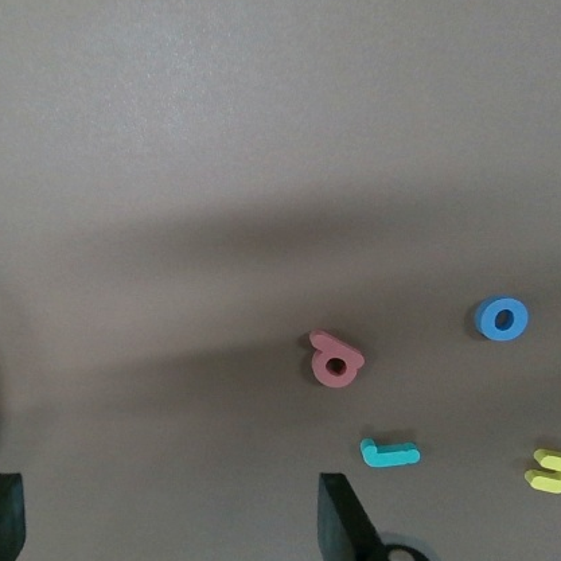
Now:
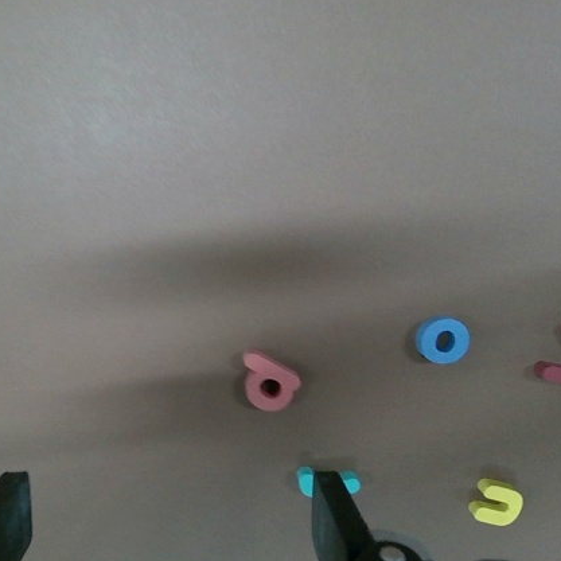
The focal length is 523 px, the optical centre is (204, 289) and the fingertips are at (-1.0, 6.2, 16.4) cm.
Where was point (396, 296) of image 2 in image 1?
[455, 277]
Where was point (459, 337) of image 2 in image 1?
[518, 315]
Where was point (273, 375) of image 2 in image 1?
[338, 354]
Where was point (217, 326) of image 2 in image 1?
[285, 308]
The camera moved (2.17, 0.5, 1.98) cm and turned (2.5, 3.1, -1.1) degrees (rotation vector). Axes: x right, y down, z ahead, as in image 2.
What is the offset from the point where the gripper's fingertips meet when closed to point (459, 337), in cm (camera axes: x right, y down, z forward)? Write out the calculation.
In image 1: (518, 315)
Lens distortion: small
With the camera's turn undone = (518, 315) rotated by (-2.5, -3.1, 1.1) degrees = (481, 342)
Disparity in x = 481 − 459 = 22 px
Pixels from centre = 481 − 204 = 277 px
Depth = (focal length × move right − pixels from centre × move ahead) ÷ disparity = (523 × 2.17 − 277 × 1.98) ÷ 22 = (1134.91 − 548.46) ÷ 22 = 586.45 ÷ 22 = 26.7 cm
Right of the camera = (x − centre x) × depth ÷ focal length = (459 − 204) × 26.7 ÷ 523 = 13.0 cm
Down from the camera = (y − centre y) × depth ÷ focal length = (337 − 289) × 26.7 ÷ 523 = 2.5 cm
Offset = (right, down, depth) − fingertips = (13.0, 2.5, 26.7) − (-1.0, 6.2, 16.4) = (14.0, -3.7, 10.3) cm
Would closing now pinch that exact spot? no
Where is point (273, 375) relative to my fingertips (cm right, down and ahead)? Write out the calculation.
In image 1: (338, 354)
Lens distortion: small
With the camera's turn undone = (338, 354) rotated by (-2.5, -3.1, 1.1) degrees = (308, 379)
Disparity in x = 308 − 273 = 35 px
Pixels from centre = 308 − 204 = 104 px
Depth = (focal length × move right − pixels from centre × move ahead) ÷ disparity = (523 × 2.17 − 104 × 1.98) ÷ 35 = (1134.91 − 205.92) ÷ 35 = 928.99 ÷ 35 = 26.5 cm
Right of the camera = (x − centre x) × depth ÷ focal length = (273 − 204) × 26.5 ÷ 523 = 3.5 cm
Down from the camera = (y − centre y) × depth ÷ focal length = (375 − 289) × 26.5 ÷ 523 = 4.4 cm
Offset = (right, down, depth) − fingertips = (3.5, 4.4, 26.5) − (-1.0, 6.2, 16.4) = (4.5, -1.8, 10.1) cm
Would closing now pinch that exact spot? no
